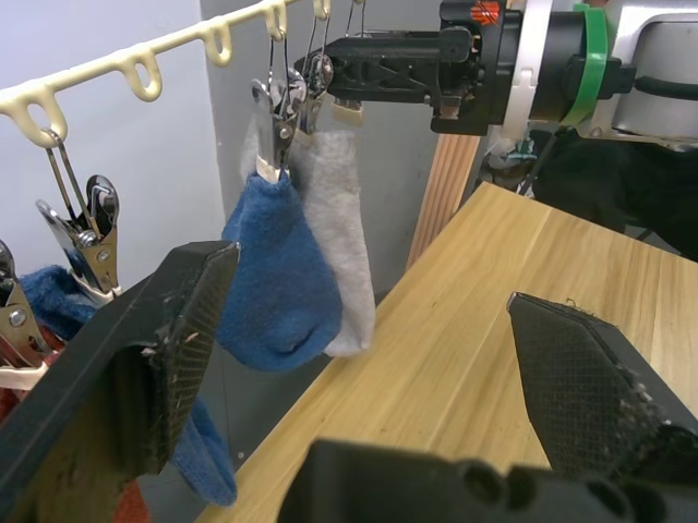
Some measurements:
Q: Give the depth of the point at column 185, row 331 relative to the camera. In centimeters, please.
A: 6.8 cm
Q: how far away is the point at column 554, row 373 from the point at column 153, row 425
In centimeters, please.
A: 7.5 cm
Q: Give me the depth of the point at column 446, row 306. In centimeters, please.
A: 43.9 cm
